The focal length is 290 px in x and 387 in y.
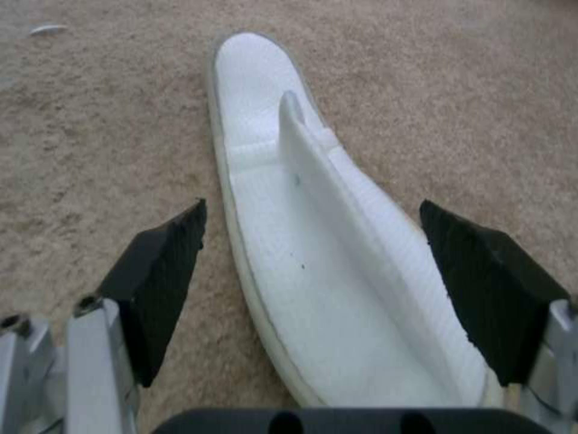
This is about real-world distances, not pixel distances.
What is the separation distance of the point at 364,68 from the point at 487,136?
0.438 feet

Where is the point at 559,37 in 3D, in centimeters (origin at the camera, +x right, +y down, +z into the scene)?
(40.7, -20.3, 43.8)

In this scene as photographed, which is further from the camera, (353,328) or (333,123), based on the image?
(333,123)

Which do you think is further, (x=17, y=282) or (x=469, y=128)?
(x=469, y=128)

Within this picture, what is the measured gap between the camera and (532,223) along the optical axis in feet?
0.768

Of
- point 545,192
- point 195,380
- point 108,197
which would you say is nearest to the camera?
point 195,380

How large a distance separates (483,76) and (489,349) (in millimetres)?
348

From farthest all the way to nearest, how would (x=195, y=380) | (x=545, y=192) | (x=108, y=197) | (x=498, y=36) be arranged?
(x=498, y=36), (x=545, y=192), (x=108, y=197), (x=195, y=380)

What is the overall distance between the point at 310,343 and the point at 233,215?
0.080m

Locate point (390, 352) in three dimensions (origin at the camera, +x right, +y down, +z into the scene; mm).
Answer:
(55, 56, 161)

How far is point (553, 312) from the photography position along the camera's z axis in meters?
0.071

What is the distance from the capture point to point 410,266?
182mm

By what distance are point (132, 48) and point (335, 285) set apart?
0.859 ft

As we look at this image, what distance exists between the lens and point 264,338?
6.17 inches

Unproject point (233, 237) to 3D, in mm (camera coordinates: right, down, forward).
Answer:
(-35, 10, 187)

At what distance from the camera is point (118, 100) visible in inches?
9.52

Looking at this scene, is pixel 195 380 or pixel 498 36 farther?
pixel 498 36

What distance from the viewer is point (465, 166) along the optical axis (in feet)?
0.845

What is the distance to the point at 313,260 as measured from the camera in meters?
0.180

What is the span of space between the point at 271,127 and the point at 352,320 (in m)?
0.127

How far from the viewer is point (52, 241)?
0.175 metres

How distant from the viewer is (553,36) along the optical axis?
1.438 ft

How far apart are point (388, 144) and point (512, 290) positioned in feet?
0.625
